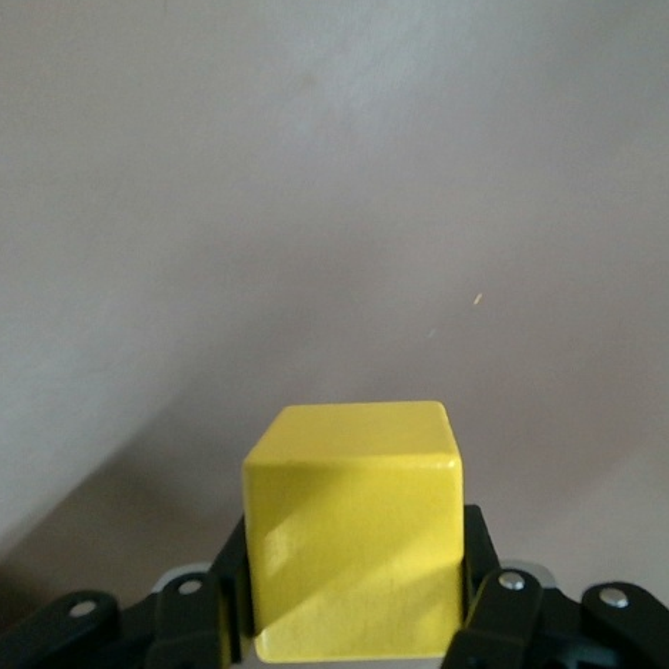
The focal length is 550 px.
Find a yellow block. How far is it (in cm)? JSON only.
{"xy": [354, 487], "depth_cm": 12.0}
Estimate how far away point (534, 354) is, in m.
0.456
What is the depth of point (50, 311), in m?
0.388
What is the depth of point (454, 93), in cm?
39.1
